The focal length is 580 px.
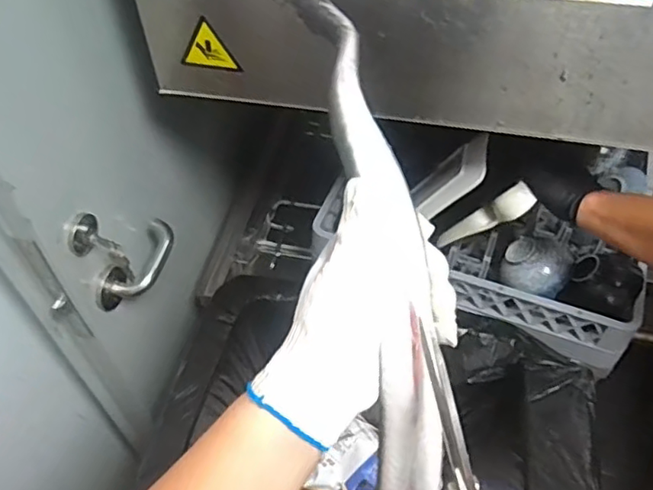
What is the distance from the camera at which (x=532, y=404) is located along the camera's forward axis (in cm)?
76.1

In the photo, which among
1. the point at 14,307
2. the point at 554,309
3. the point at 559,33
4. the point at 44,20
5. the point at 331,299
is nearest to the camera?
the point at 331,299

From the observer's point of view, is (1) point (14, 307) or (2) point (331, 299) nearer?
(2) point (331, 299)

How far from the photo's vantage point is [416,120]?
0.612m

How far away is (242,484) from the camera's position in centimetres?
34.8

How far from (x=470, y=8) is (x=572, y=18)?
0.285ft

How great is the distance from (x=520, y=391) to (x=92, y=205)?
1.975 ft

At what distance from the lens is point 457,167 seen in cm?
78.3

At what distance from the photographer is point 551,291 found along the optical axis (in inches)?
33.06

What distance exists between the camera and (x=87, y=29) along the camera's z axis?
0.637 metres

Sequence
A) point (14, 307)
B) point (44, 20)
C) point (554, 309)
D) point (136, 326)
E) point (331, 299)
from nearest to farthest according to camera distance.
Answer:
1. point (331, 299)
2. point (44, 20)
3. point (14, 307)
4. point (554, 309)
5. point (136, 326)

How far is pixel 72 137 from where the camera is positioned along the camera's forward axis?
66.5 centimetres

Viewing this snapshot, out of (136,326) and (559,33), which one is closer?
(559,33)

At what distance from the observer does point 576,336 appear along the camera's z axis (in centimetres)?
82.2

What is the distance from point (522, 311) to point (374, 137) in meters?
0.549

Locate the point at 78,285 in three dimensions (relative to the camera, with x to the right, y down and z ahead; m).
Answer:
(-0.296, 0.048, 0.694)

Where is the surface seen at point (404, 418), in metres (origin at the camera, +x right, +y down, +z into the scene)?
(0.049, 0.108, 0.364)

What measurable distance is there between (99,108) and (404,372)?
1.691 feet

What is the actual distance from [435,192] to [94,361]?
55.4 centimetres

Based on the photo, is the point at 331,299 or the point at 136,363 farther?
the point at 136,363

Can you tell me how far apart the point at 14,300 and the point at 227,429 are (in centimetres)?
48.3

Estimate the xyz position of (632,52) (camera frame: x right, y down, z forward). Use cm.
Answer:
(27.0, -17.0, 51.7)

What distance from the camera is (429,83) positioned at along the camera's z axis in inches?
22.69
